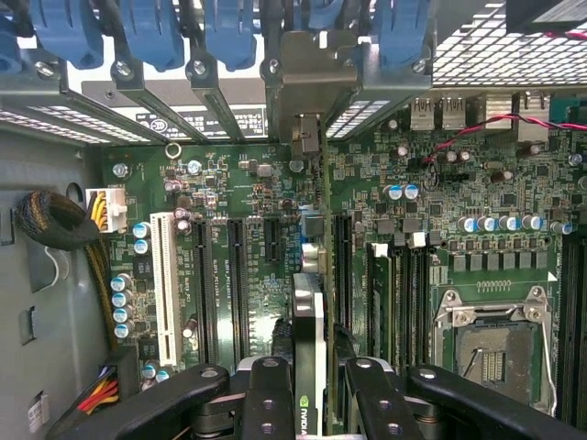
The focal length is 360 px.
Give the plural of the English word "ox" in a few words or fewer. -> Oxen
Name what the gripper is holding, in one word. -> Card
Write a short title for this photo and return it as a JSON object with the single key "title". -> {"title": "Gripper Working Inside an Open Computer Case"}
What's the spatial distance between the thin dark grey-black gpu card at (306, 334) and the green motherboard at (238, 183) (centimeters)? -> 10.8 cm
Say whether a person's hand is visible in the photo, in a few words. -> No, none is visible.
